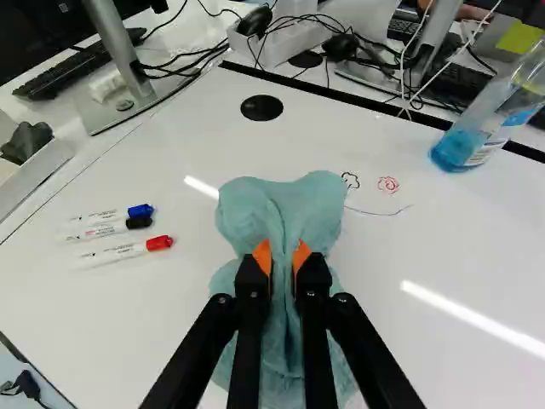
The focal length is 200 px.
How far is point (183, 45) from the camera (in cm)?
66.6
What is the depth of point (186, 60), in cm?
59.6
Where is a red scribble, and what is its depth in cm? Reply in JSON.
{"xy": [387, 183], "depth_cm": 33.0}
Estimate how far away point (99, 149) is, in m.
0.43
